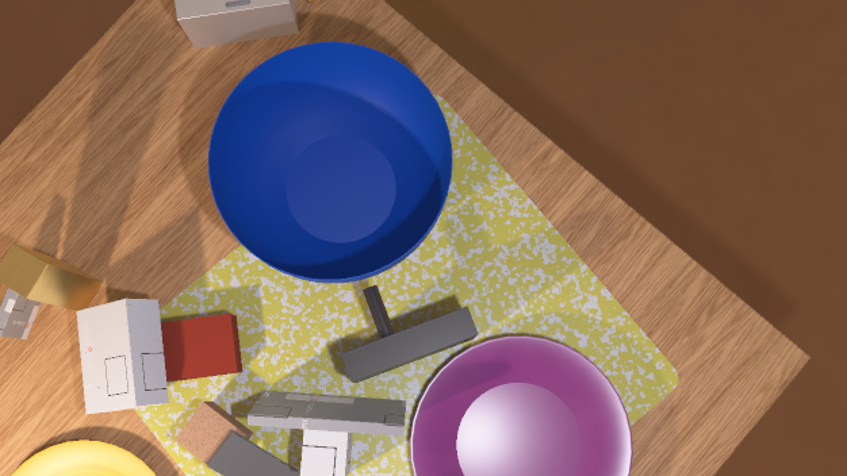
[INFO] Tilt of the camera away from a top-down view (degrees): 11°
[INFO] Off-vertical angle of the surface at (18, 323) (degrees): 0°
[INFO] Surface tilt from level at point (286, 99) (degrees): 60°
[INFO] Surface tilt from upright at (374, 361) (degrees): 90°
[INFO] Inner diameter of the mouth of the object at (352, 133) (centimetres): 24.3 cm
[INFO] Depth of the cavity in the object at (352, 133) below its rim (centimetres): 11.9 cm
